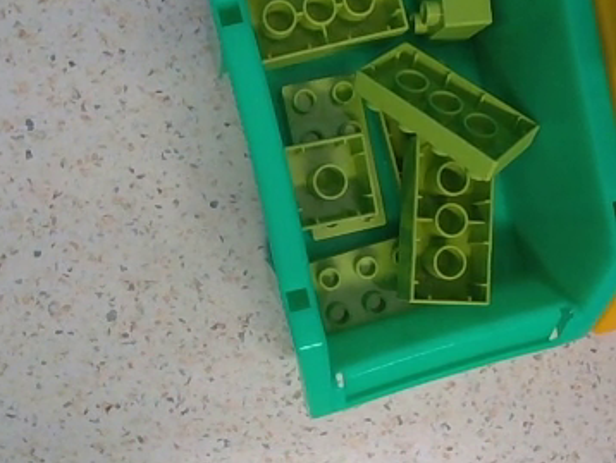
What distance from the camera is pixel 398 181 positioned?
10.79 inches

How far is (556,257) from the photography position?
26.1 centimetres

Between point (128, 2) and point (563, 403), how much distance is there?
0.260 m

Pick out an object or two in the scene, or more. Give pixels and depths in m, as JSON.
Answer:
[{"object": "lime green legos", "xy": [449, 188], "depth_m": 0.260}]

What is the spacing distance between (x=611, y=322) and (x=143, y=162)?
0.655 ft

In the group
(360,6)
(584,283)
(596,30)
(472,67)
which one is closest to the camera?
(596,30)

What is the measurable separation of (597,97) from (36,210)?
0.706 feet

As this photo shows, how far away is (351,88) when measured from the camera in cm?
26.8

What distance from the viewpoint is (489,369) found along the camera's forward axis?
0.989 feet

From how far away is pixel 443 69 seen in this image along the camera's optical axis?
0.851ft

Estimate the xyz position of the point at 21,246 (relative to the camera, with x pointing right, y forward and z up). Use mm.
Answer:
(-117, 274, -6)

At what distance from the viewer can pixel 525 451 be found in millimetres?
305

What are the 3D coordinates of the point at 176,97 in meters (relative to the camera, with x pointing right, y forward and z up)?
(-0.054, 0.279, 0.055)

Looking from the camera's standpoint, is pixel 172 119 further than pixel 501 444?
No

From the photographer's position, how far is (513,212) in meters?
0.288

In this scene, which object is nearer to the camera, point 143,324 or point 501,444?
point 143,324

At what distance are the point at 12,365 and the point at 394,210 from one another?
171 millimetres

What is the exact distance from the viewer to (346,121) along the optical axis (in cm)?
27.3
